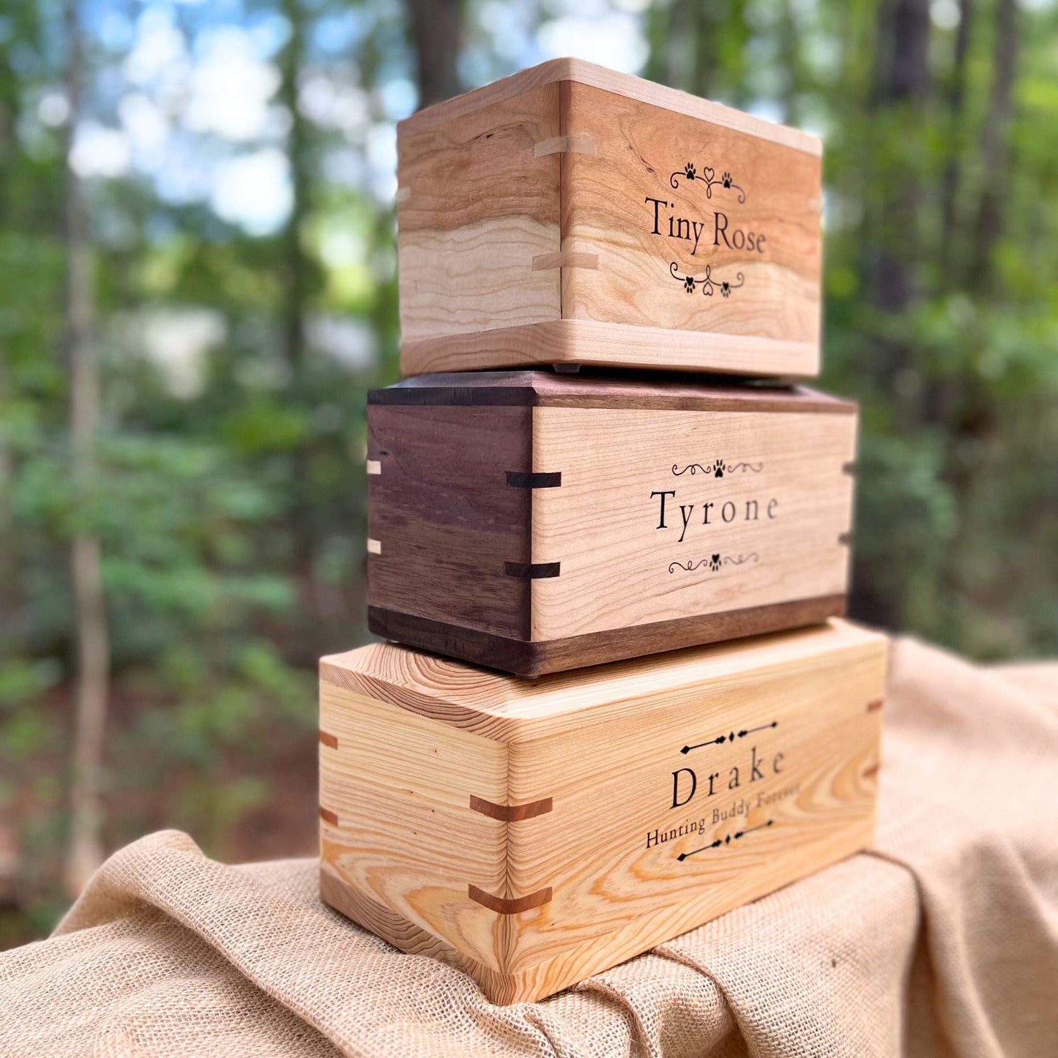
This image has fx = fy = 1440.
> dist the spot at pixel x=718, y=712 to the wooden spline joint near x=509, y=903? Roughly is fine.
I'd say 6 inches.
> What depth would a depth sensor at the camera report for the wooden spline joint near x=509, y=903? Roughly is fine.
Estimated at 24 inches.
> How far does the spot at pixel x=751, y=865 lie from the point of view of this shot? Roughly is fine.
I'd estimate 28 inches.
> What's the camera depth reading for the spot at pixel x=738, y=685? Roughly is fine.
Depth: 28 inches.
